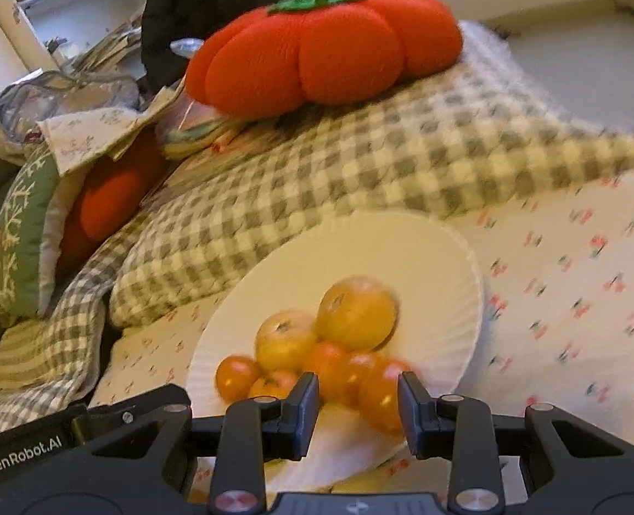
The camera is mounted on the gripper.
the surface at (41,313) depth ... 20 inches.
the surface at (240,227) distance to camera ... 16 inches.
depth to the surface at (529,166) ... 11 inches.
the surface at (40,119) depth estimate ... 34 inches.
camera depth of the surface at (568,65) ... 49 inches.
